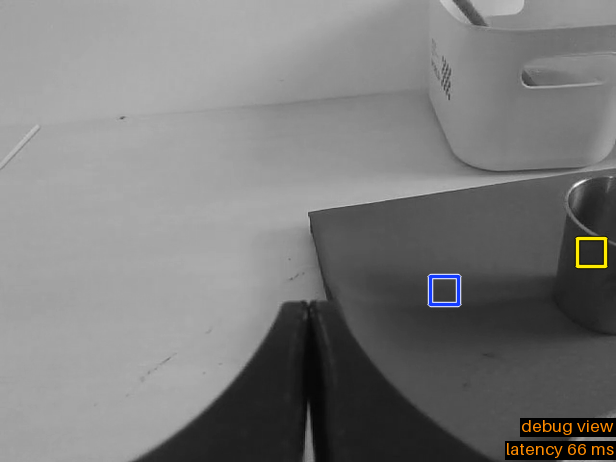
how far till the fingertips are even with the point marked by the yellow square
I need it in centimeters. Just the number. 14.6
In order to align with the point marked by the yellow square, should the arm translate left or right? right
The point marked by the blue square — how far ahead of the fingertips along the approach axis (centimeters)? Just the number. 19.6
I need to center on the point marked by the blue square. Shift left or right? right
